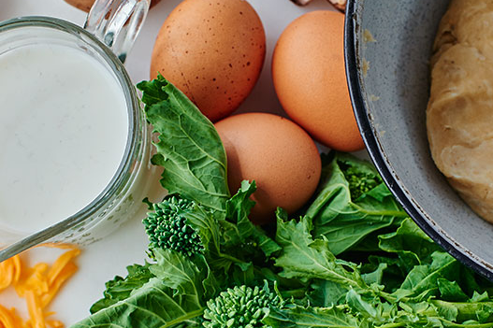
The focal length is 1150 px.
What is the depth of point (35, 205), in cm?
46.4
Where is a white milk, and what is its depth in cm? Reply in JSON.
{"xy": [38, 135], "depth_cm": 46.3}
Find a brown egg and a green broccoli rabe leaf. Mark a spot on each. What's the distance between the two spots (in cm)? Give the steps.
Brown egg: at (315, 78), depth ≈ 47.1 cm
Green broccoli rabe leaf: at (128, 327), depth ≈ 45.0 cm
Gap across the image ≈ 12.4 cm
Depth gap = 47.1 - 45.0 = 2.1 cm
Distance = sqrt(gap across the image^2 + depth gap^2) = sqrt(12.4^2 + 2.1^2) = 12.6 cm
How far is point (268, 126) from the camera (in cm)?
47.4
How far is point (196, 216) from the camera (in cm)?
44.7
